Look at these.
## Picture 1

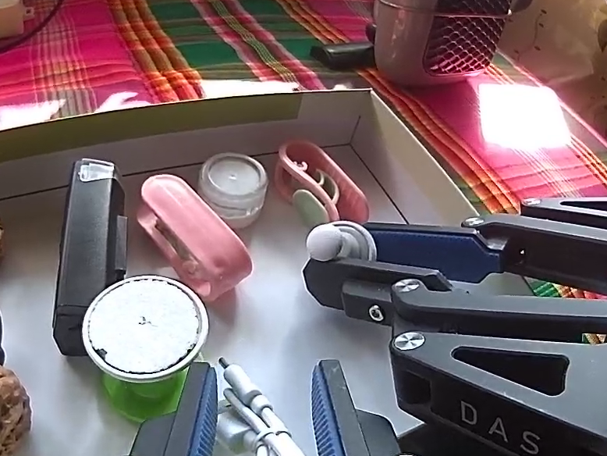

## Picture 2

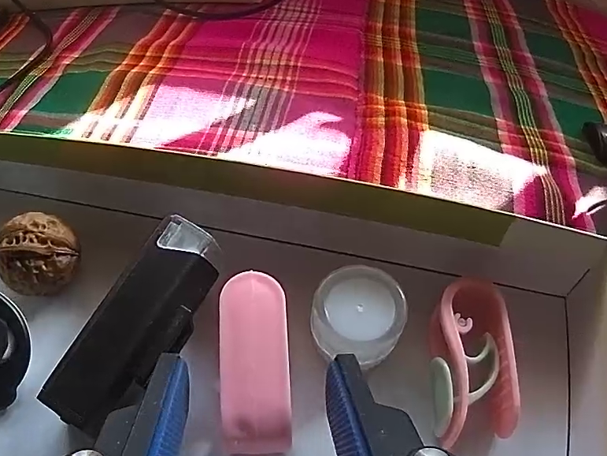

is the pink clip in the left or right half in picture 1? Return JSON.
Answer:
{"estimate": "left"}
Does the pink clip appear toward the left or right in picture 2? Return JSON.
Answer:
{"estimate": "right"}
